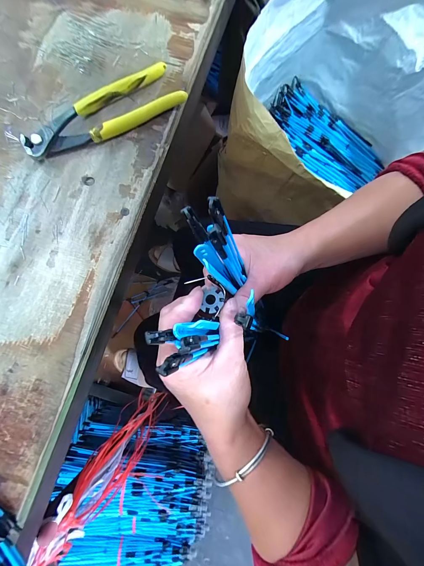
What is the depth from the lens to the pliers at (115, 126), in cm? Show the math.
Opposite edges: (19, 142), (166, 68)
Actual span across the line of sight ≈ 16.5 cm
Span in pixels = sqrt((166 - 19)^2 + (142 - 68)^2) = 165 px
Focal length ≈ 260 px
Depth = focal length * actual span / span in pixels = 260 * 16.5 / 165 = 26.0 cm
